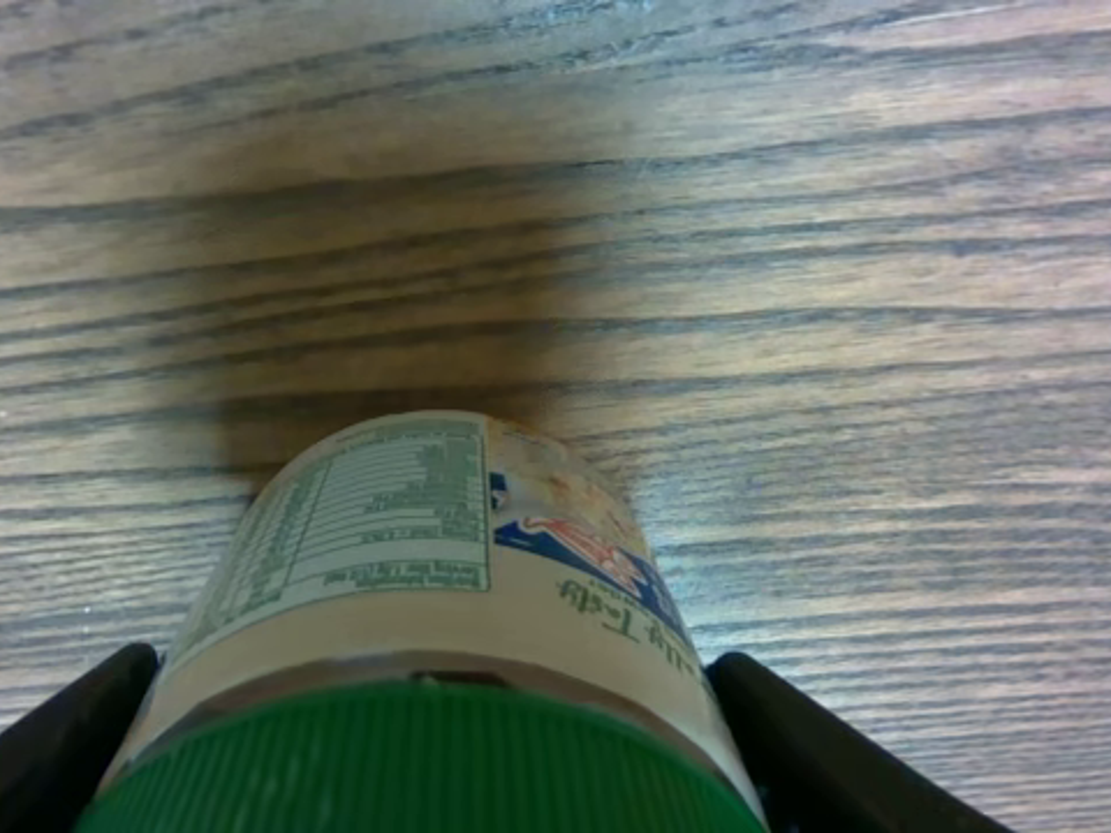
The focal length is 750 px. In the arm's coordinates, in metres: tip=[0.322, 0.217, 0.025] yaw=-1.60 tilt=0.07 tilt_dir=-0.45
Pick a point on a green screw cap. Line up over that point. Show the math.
Green screw cap: pixel (429, 764)
Spot straight below the gripper: (452, 557)
Error right in the picture ≈ -0.003 m
Error up in the picture ≈ 0.022 m, ignoring height (the point only appears below the landing spot because of the viewpoint)
Picture right, in the arm's axes = (cos(yaw), sin(yaw)) = (cos(-1.60), sin(-1.60)) = (-0.029, -1.000)
Picture up, in the arm's axes = (-sin(yaw), cos(yaw)) = (1.000, -0.029)
Move = error right × picture right + error up × picture up = -0.003 × (-0.029, -1.000) + 0.022 × (1.000, -0.029) = (0.022, 0.002) m
Target = tip + move = (0.322, 0.217) + (0.022, 0.002) = (0.344, 0.219) m
Distance to move = √(0.022² + 0.002²) = 0.022 m
Lined up already (within 0.02 m)? 0.022 ≥ 0.02, so no
